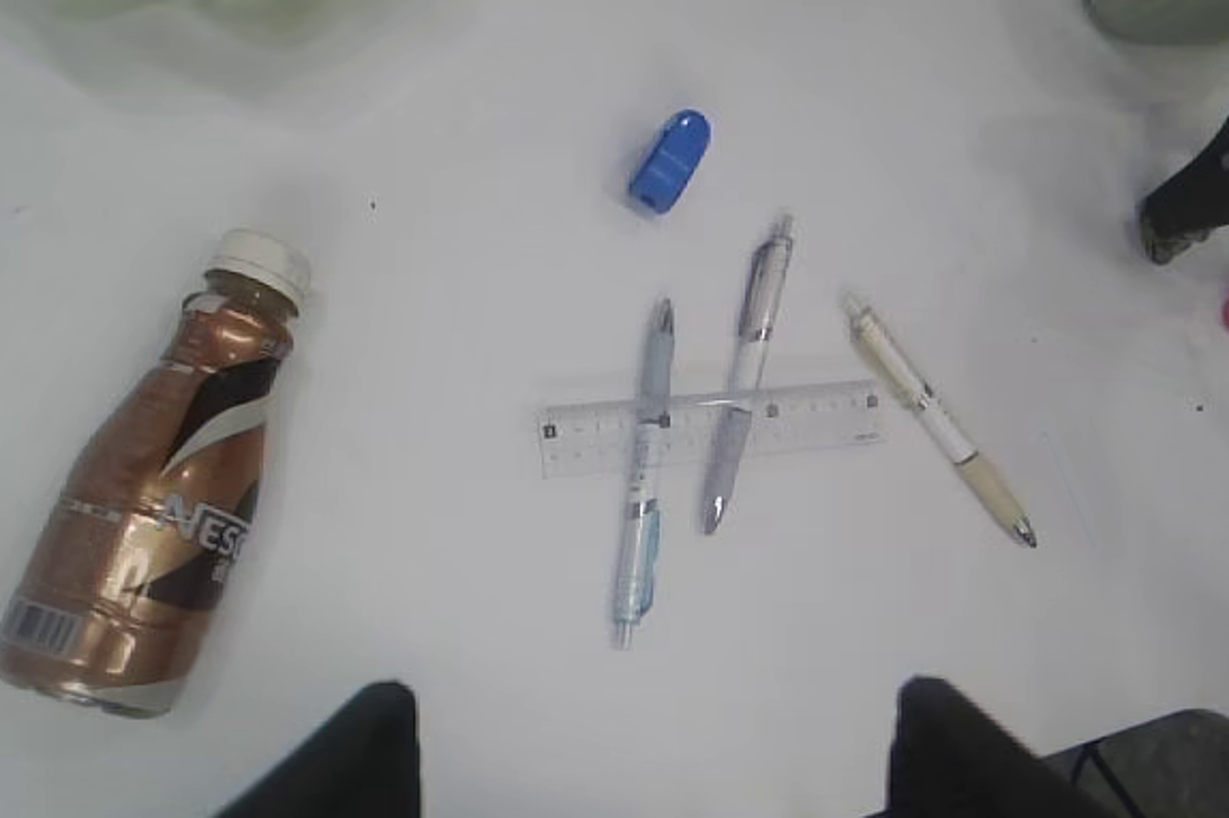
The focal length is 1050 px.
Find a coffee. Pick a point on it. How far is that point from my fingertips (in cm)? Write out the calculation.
Where the fingertips would meet: pixel (658, 758), depth ≈ 12.0 cm
Coffee: pixel (157, 514), depth ≈ 32.9 cm
Forward = object depth − fingertip depth = 32.9 − 12.0 = 20.9 cm
Right of the fingertips ≈ -15.1 cm
Down from the fingertips ≈ -2.1 cm
Total distance = √(forward² + right² + down²) = √(20.9² + (-15.1)² + (-2.1)²) = 25.9 cm
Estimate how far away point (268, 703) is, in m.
0.386
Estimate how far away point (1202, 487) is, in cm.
53.9
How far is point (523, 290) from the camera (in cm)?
43.5
